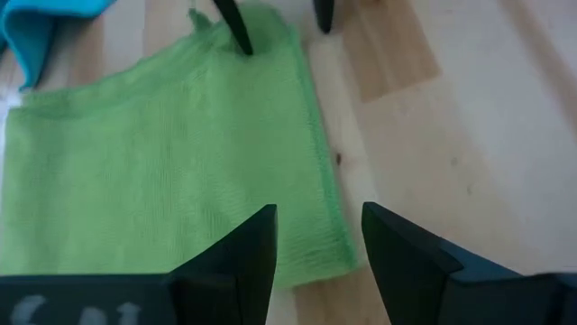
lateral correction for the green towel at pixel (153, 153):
left
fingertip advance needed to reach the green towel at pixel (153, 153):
71 mm
